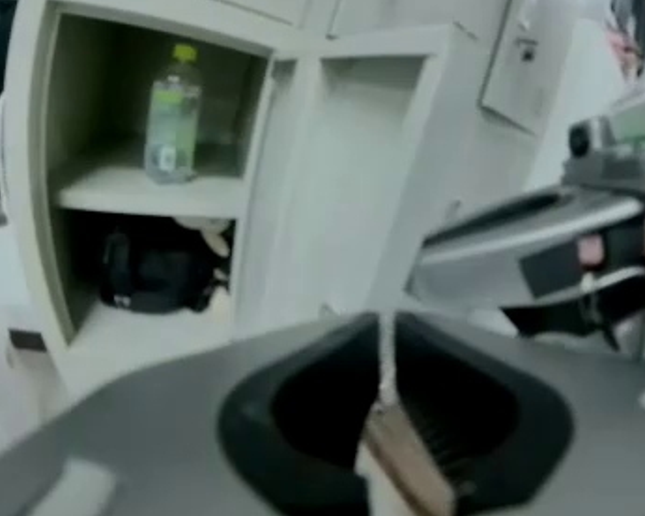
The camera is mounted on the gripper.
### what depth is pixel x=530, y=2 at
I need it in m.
0.265 meters

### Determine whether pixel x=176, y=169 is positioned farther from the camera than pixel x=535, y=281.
yes

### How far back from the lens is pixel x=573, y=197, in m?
0.099 meters

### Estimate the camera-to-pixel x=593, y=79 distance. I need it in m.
0.392 meters

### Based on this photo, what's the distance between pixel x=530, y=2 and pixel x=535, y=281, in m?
0.550 meters

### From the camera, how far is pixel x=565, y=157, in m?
0.471 meters

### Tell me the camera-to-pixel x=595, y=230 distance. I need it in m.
0.074 meters

